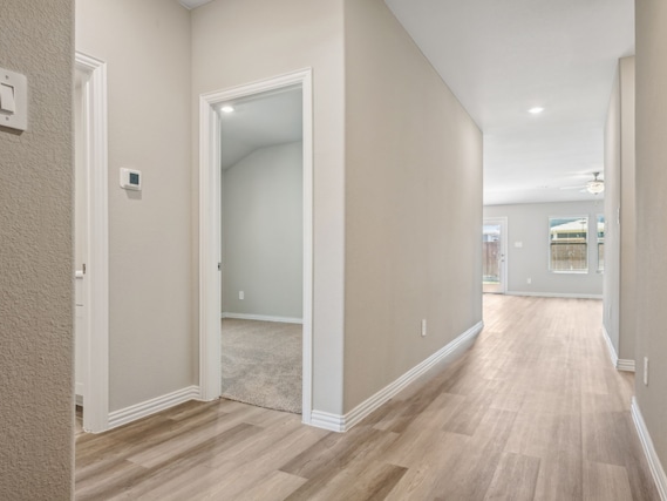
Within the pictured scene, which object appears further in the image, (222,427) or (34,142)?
(222,427)

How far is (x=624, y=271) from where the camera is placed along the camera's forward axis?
12.0 ft

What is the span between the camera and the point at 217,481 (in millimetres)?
1839

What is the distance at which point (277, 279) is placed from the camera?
6.33m

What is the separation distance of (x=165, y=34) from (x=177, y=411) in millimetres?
2372

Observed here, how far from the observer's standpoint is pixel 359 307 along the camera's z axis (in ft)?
8.39

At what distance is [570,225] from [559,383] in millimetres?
8967

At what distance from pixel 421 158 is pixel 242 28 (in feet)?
5.55

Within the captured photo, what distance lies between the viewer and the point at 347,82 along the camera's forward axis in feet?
7.88

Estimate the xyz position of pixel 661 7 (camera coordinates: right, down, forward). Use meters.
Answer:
(1.37, -1.01, 1.81)

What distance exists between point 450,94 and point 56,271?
4242mm

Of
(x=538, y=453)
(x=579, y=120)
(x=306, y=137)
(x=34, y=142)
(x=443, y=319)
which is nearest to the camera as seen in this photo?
(x=34, y=142)

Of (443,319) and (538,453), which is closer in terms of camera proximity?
(538,453)

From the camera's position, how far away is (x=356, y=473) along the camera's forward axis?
1916 millimetres

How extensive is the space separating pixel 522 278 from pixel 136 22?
1097 centimetres

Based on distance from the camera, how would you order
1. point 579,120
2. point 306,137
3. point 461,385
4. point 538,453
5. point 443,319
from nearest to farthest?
1. point 538,453
2. point 306,137
3. point 461,385
4. point 443,319
5. point 579,120

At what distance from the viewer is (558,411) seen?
270cm

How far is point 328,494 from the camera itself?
1.75 meters

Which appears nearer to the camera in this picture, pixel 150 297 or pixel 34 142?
pixel 34 142

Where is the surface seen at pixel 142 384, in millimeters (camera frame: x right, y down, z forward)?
(-1137, 795, 2558)

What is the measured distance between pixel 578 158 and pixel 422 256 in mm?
4965

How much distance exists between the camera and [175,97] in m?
2.80

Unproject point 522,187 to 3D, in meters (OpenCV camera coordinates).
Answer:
(4.09, -1.37, 9.40)
